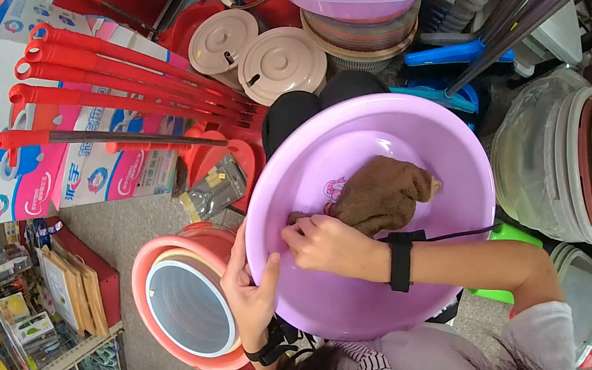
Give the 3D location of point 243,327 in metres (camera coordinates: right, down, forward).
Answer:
(-0.064, 0.169, 0.265)

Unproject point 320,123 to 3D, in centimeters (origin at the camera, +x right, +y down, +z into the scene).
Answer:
(2.3, -5.8, 23.6)

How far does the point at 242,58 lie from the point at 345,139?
1.321 feet

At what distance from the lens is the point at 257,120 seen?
0.825 metres

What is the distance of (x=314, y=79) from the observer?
22.31 inches

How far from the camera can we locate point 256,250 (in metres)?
0.263

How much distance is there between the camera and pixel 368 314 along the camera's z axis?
1.064 ft

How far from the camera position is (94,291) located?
806 mm

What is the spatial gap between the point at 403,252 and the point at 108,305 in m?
1.325

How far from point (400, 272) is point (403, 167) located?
141 mm

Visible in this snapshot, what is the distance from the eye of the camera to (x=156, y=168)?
0.802 m

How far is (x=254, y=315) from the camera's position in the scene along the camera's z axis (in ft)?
0.840

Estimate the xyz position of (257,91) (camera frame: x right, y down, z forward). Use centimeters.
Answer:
(-9.5, -23.4, 60.4)

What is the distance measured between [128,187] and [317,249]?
664 mm

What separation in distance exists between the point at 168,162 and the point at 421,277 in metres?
0.889

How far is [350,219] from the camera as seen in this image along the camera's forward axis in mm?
312

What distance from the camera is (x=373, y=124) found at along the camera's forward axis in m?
0.340
